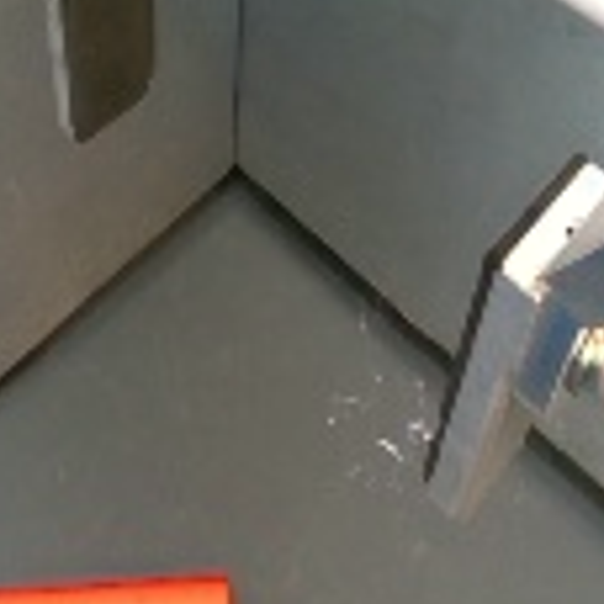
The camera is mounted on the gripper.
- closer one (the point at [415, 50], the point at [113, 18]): The point at [113, 18].
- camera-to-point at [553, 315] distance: 4.6 inches.
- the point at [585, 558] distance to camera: 12.9 inches.
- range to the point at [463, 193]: 14.4 inches.
